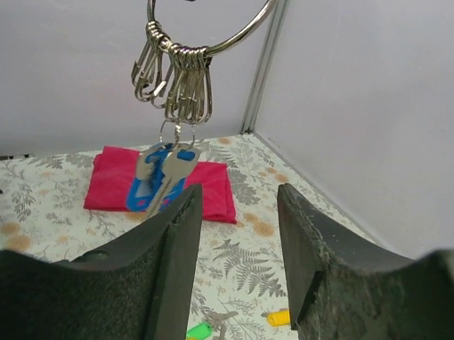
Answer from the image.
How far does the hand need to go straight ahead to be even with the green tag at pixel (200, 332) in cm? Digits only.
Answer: 3.6
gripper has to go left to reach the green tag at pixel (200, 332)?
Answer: Yes
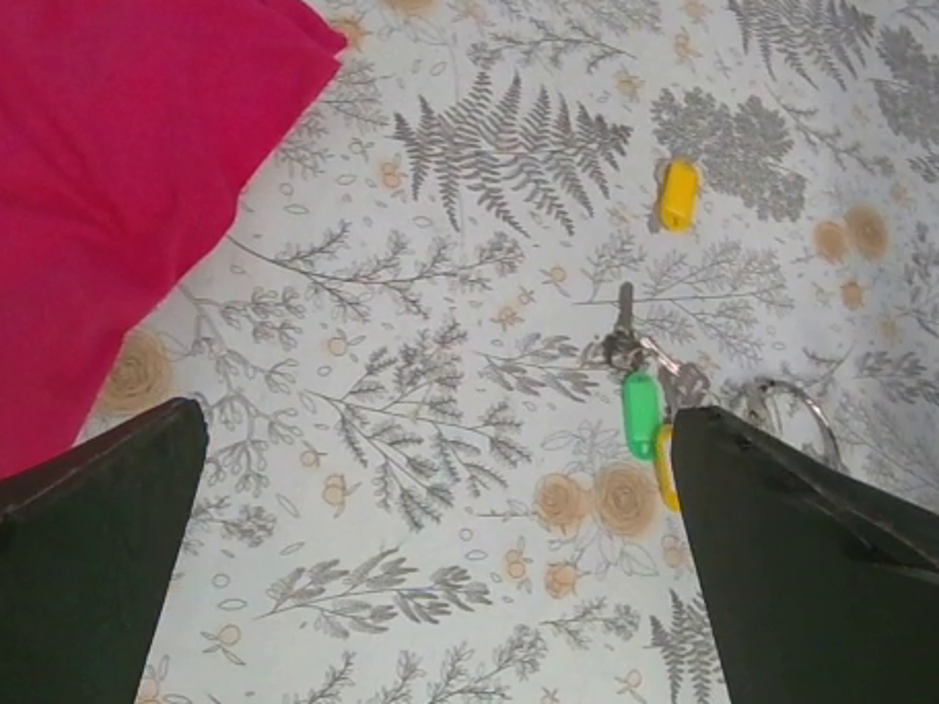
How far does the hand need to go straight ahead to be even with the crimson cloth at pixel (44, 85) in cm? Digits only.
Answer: 20.8
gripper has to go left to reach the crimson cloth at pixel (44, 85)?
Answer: Yes
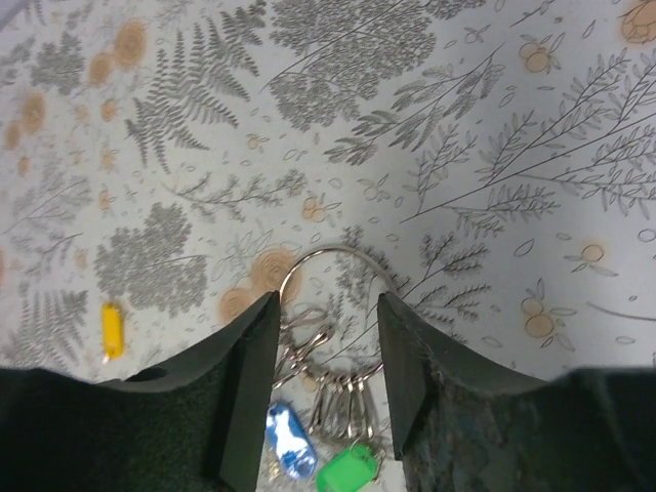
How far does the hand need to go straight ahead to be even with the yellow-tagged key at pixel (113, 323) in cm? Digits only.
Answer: 8.4
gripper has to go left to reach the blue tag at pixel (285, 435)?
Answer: Yes
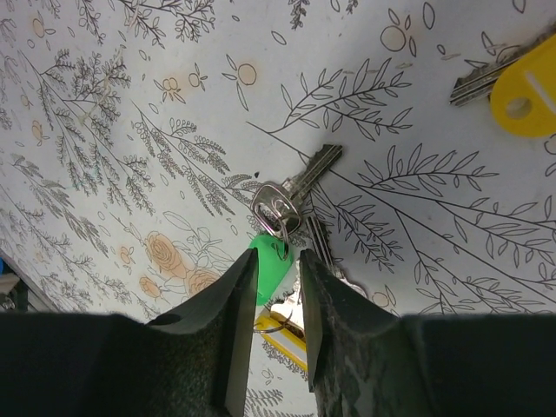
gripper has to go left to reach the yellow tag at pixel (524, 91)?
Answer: No
